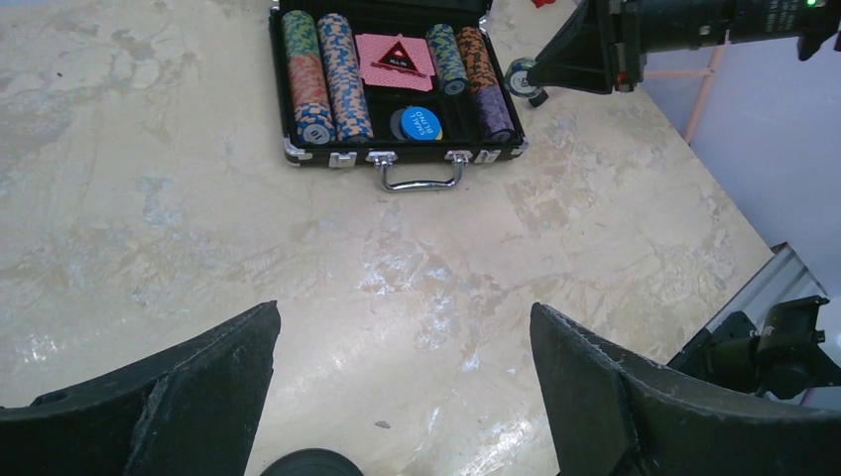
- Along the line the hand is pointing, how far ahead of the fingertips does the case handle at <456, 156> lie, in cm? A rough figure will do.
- About 33 centimetres.
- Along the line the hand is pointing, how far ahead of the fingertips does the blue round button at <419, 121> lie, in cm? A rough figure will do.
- About 37 centimetres.
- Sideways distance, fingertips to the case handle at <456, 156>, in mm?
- 44 millimetres right.
